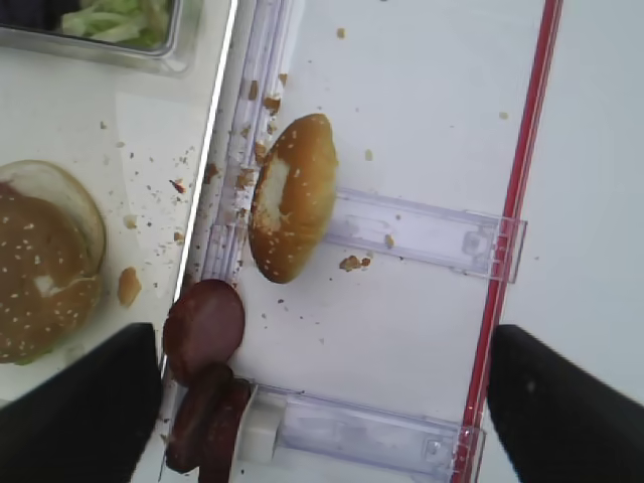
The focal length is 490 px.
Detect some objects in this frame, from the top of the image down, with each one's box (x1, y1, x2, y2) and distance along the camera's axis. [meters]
- red strip: [453, 0, 562, 483], 0.297 m
- clear container: [0, 0, 203, 74], 0.299 m
- bread crumb: [249, 80, 259, 101], 0.301 m
- bread crumb: [263, 97, 281, 116], 0.301 m
- sesame bread bun: [249, 114, 338, 284], 0.219 m
- sesame bread bun: [0, 162, 105, 363], 0.249 m
- bread crumb: [204, 163, 218, 184], 0.300 m
- bread crumb: [123, 214, 137, 229], 0.299 m
- bread crumb: [339, 256, 362, 273], 0.300 m
- bread crumb: [118, 267, 142, 308], 0.296 m
- brown sausage piece: [163, 280, 245, 386], 0.264 m
- brown sausage piece: [166, 363, 232, 473], 0.244 m
- brown sausage piece: [198, 379, 252, 483], 0.246 m

